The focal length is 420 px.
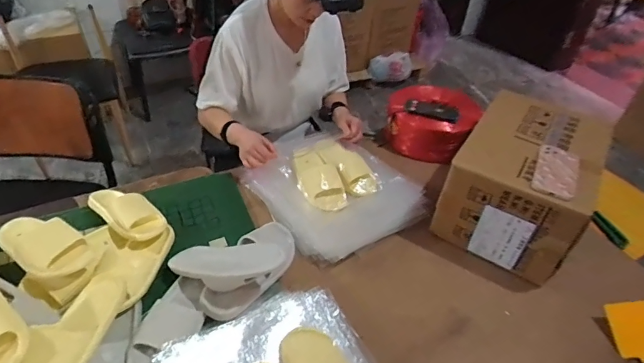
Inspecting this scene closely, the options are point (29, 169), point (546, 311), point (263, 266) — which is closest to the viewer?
point (263, 266)

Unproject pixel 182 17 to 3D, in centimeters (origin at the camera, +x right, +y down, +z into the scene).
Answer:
(-68.4, -80.4, 206.6)

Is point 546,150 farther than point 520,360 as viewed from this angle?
Yes

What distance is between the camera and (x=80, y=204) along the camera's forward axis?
3.343ft

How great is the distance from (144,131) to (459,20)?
76.91 inches

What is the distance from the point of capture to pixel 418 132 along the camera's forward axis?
1.225 m

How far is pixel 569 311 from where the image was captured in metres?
0.897

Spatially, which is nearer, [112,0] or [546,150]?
[546,150]

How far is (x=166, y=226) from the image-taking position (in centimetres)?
95.2

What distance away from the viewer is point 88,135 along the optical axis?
4.240 feet

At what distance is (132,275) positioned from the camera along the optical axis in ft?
2.625

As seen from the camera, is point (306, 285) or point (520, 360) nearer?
point (520, 360)

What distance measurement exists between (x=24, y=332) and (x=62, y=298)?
0.138 m

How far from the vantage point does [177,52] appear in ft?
6.595

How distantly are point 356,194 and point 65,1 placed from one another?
1740 millimetres

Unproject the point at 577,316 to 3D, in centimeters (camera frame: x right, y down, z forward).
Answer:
(54.2, 28.7, 89.2)

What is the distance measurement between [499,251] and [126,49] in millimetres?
1925

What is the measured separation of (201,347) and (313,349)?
19.7 cm

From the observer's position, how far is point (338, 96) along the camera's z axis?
132.5cm

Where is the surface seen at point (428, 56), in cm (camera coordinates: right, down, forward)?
(67.3, -78.7, 265.1)

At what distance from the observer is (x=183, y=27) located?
79.26 inches

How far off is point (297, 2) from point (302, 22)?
4.9 centimetres

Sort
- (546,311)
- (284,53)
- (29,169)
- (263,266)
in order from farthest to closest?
(29,169) → (284,53) → (546,311) → (263,266)
